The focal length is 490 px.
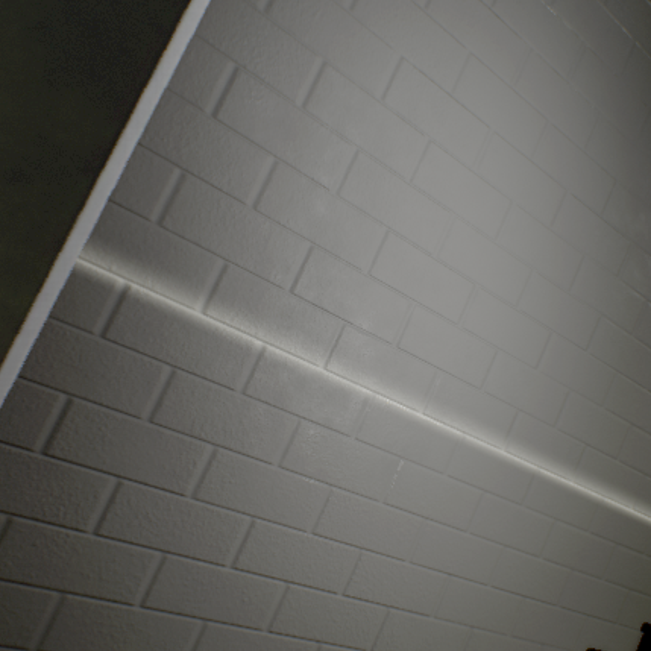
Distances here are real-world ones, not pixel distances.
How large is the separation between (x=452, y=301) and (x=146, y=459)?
3.55 feet

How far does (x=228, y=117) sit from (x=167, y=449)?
37.3 inches

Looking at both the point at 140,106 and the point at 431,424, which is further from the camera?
the point at 431,424

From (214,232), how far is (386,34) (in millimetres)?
821

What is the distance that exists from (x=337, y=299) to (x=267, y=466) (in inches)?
22.1

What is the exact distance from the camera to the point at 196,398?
1.43 m

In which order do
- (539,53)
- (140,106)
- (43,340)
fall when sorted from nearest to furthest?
1. (140,106)
2. (43,340)
3. (539,53)

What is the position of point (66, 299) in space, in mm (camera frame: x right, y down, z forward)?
(-656, -61, 1316)

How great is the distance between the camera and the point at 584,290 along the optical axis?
6.06 feet

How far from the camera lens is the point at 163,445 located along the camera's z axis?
1406 mm

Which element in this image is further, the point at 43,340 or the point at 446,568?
the point at 446,568

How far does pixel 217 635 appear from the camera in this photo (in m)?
1.48

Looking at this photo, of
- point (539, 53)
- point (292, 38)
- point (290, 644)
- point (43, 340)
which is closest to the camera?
point (43, 340)

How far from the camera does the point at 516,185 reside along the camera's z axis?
172cm

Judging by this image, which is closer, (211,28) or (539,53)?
(211,28)

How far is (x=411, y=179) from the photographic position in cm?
159

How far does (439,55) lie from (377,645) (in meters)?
2.02

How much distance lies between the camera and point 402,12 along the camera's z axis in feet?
5.08

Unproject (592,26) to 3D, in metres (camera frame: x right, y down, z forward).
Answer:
(1.00, -1.11, 1.78)

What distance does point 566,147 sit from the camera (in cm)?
177

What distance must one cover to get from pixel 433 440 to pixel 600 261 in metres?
0.99

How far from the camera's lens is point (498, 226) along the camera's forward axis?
1.70 metres

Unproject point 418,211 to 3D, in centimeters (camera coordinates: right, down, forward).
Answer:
(31, -37, 160)
